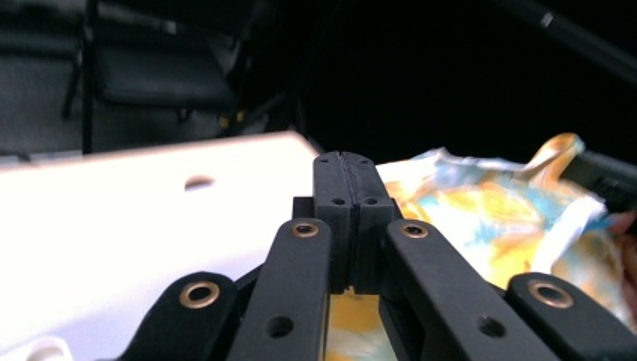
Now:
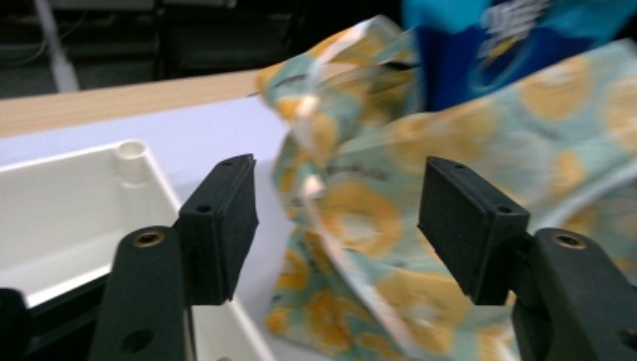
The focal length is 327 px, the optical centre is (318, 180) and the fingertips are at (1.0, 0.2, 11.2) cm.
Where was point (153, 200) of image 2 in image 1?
out of view
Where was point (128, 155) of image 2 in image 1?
[45, 358]
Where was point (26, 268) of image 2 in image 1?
out of view
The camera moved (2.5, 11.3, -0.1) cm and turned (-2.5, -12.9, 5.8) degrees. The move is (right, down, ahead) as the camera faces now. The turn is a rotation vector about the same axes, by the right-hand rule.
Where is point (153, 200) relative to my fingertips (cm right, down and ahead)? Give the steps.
Same point in image 1: out of view, so can't triangulate
Estimated depth: about 21.3 cm
Right of the camera = (x - centre x) * depth / focal length = (153 - 318) * 21.3 / 327 = -10.7 cm
Down from the camera = (y - centre y) * depth / focal length = (200 - 180) * 21.3 / 327 = 1.3 cm
From the fingertips = (right, down, depth) - fingertips = (-10.7, 1.3, 21.3) - (1.0, 0.2, 11.2) = (-11.7, 1.1, 10.1) cm
If I closed now, would that point be between the fingertips? no
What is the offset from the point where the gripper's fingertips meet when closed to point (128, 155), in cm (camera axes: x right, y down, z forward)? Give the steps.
Same point in image 1: (45, 358)
Lens distortion: small
Corrected for the turn = (45, 358) rotated by (2.5, 12.9, -5.8) degrees = (171, 337)
Parallax in y = 337 - 155 = 182 px
Pixels from centre = 337 - 180 = 157 px
Depth = (focal length * move down - pixels from centre * move ahead) / parallax = (327 * 11.3 - 157 * (-0.1)) / 182 = (3695.1 - (-15.7)) / 182 = 3710.8 / 182 = 20.4 cm
Right of the camera: about -12.0 cm
Down from the camera: about -1.6 cm
From the fingertips = (right, down, depth) - fingertips = (-12.0, -1.6, 20.4) - (1.0, 0.2, 11.2) = (-13.0, -1.8, 9.2) cm
If I closed now, would that point be between the fingertips? no
